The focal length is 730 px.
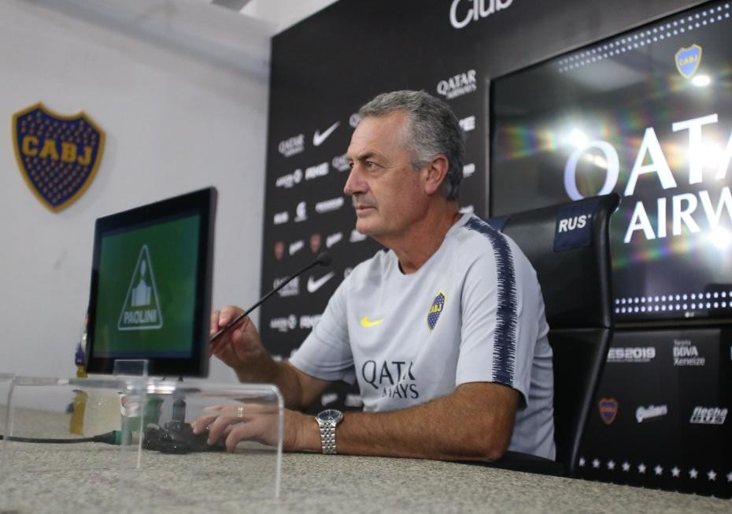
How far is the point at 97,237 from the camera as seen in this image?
108 centimetres

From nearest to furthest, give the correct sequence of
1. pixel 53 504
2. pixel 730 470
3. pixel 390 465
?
pixel 53 504, pixel 390 465, pixel 730 470

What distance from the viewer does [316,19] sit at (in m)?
3.94

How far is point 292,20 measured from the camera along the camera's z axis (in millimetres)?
4141

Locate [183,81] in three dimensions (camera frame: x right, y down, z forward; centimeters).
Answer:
(-98, -94, 390)

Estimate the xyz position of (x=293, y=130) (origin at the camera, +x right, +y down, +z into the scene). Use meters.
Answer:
(-0.40, -0.70, 4.00)

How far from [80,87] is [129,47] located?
352 mm

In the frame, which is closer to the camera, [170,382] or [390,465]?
[170,382]

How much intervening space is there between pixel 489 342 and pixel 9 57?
304cm

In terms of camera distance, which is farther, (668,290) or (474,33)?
(474,33)

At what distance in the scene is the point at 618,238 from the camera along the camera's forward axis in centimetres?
220

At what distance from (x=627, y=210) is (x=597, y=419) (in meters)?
0.64

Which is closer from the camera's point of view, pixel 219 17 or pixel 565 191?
pixel 565 191

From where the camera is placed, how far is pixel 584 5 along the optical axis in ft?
8.38

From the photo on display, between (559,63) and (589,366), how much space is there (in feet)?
4.98

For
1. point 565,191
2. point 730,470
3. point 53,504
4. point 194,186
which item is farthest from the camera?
point 194,186

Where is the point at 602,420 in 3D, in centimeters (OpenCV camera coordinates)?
(72, 50, 221)

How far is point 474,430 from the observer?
1.16m

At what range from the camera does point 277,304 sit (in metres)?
3.86

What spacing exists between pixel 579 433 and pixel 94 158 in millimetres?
2961

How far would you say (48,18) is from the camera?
139 inches

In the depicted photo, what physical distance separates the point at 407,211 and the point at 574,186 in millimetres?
951

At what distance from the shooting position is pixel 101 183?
11.7ft
